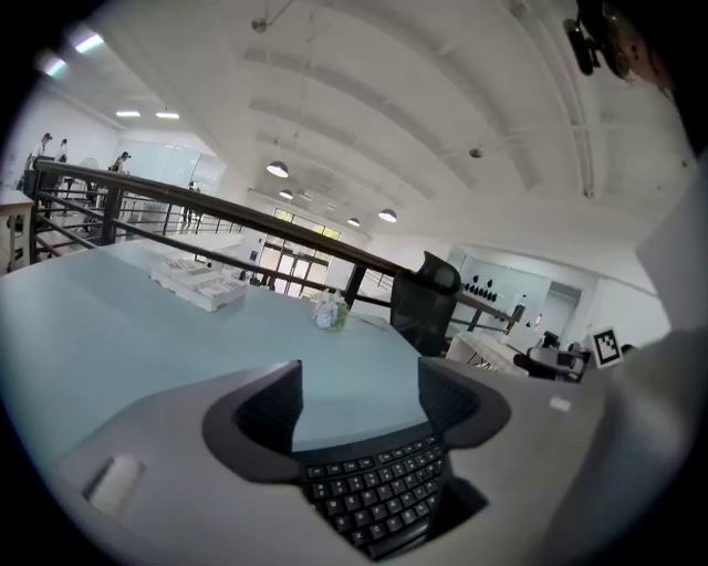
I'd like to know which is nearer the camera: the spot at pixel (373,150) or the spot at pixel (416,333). the spot at pixel (416,333)
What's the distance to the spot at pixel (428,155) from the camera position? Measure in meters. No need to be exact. ~2.8 m
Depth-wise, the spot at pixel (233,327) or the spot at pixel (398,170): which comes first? the spot at pixel (233,327)
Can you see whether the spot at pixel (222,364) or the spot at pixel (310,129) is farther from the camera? the spot at pixel (310,129)
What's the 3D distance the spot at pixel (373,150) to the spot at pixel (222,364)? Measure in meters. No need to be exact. ~4.3 m
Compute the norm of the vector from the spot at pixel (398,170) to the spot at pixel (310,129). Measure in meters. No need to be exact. ~2.2 m
